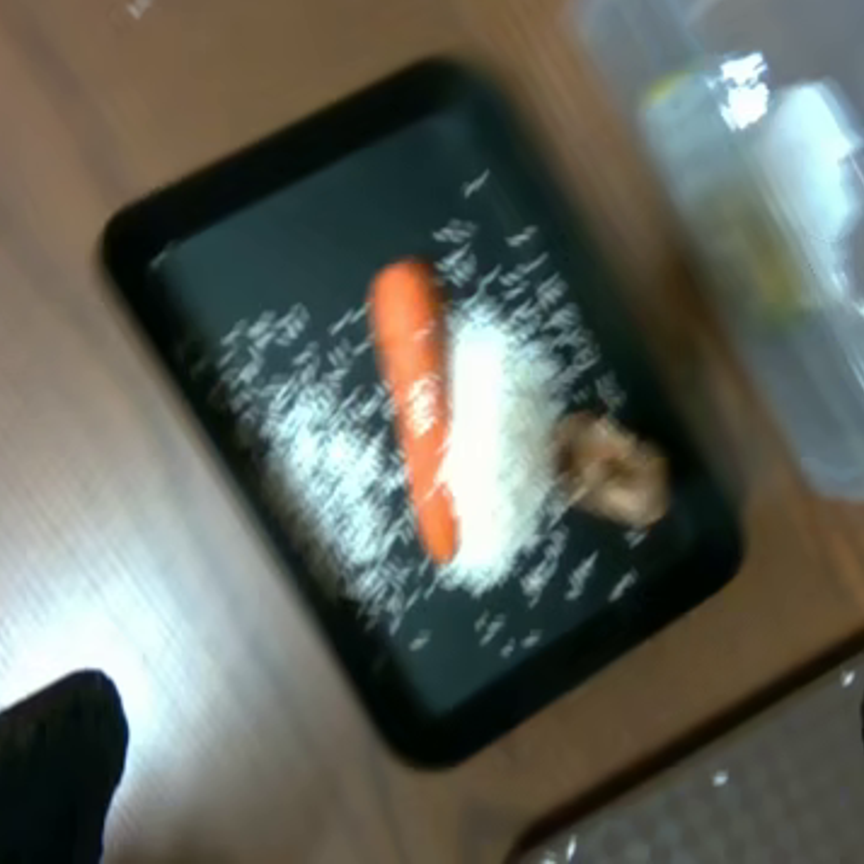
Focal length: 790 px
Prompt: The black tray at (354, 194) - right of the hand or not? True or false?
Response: false

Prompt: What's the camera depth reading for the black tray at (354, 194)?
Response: 37.2 cm

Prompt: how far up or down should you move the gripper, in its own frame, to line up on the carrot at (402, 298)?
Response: down: 3.0 cm

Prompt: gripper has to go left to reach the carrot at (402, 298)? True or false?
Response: true

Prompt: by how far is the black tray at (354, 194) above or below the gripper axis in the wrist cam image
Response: up: 0.8 cm

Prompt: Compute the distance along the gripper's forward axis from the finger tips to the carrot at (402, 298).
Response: 26.9 cm

